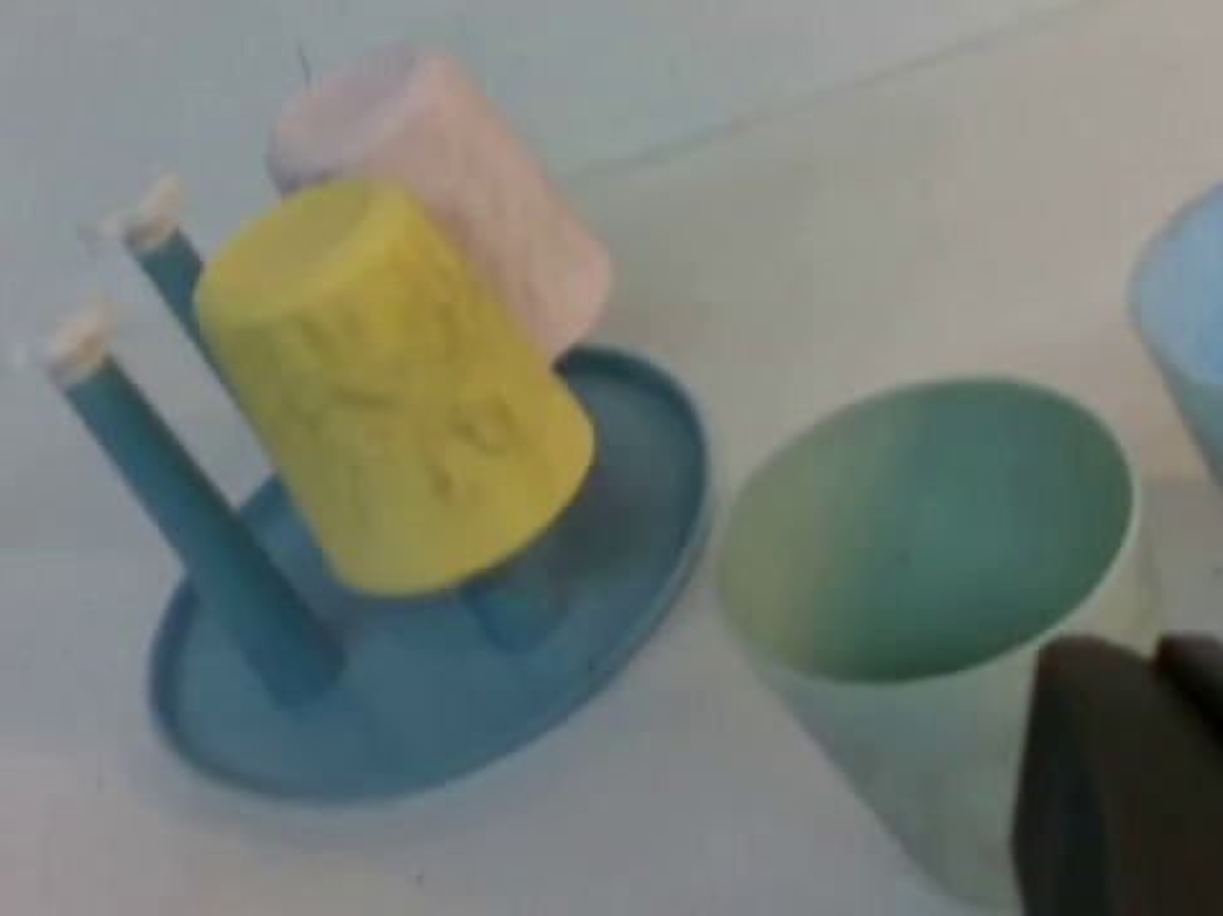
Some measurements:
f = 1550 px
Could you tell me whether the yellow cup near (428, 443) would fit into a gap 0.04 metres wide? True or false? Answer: False.
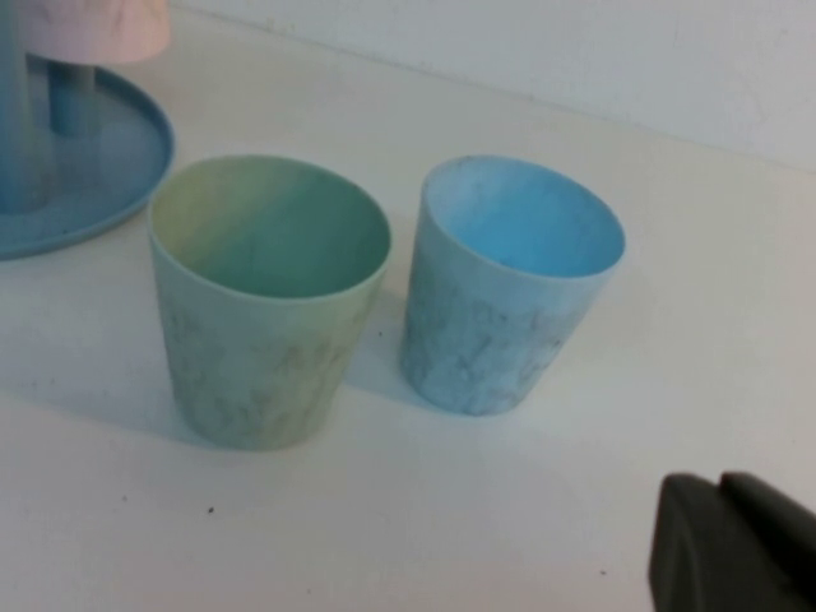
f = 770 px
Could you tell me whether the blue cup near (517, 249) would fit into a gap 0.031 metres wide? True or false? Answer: False.
